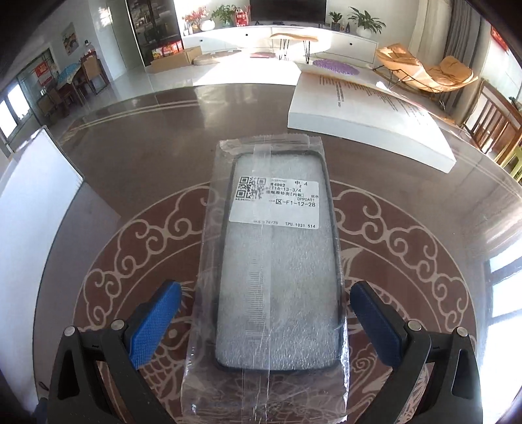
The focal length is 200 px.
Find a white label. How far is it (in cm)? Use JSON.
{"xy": [263, 201], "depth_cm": 13.5}
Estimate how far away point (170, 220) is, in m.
0.147
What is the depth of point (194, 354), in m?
0.098
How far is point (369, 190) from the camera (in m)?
0.153
